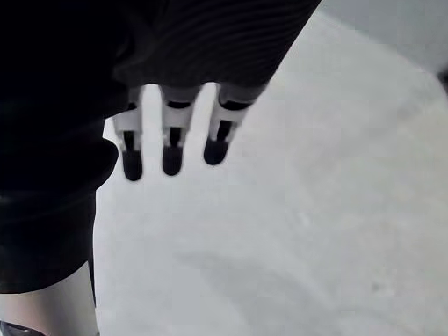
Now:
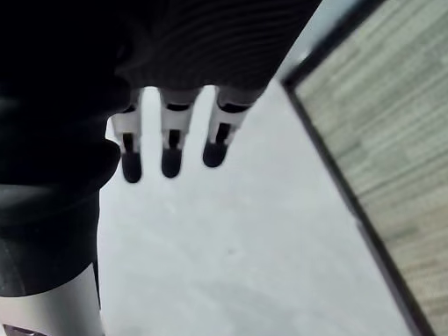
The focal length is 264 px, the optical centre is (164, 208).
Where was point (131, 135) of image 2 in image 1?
on the gripper
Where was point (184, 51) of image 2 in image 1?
on the gripper
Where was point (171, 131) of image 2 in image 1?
on the gripper
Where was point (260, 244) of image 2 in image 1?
[390, 288]
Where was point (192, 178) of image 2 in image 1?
[308, 191]
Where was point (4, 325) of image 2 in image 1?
on the gripper
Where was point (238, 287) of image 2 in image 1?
out of view
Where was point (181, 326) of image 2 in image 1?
out of view
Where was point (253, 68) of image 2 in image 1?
on the gripper
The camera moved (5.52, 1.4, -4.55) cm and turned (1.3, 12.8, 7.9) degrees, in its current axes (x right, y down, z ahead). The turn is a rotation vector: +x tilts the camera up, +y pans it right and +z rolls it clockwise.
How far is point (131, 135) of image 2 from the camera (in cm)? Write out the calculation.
Match in image 1: it moves with the camera, so can't triangulate
Estimated depth ≈ 13.1 cm
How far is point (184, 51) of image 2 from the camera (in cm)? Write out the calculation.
Match in image 1: it moves with the camera, so can't triangulate
Estimated depth ≈ 6.8 cm
